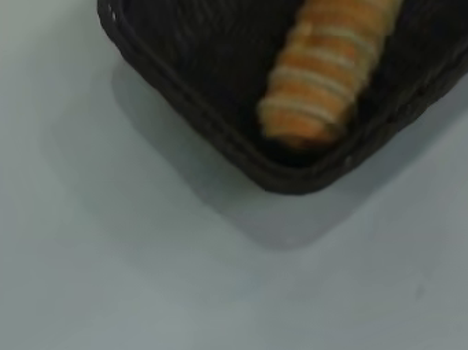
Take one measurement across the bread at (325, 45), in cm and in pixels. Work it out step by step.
Real size ~ 6.1 cm
Edge pixels: (291, 30), (374, 68)
Size in the image = sqrt((374 - 291)**2 + (68 - 30)**2) = 91 px
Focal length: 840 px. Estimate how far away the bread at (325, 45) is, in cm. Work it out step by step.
Depth = focal length * real size / size in the image = 840 * 6.1 / 91 = 56.3 cm
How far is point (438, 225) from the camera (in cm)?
56.3
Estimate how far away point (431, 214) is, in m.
0.566
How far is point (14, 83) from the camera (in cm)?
62.5
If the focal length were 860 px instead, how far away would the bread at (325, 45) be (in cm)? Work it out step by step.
Depth = focal length * real size / size in the image = 860 * 6.1 / 91 = 57.6 cm
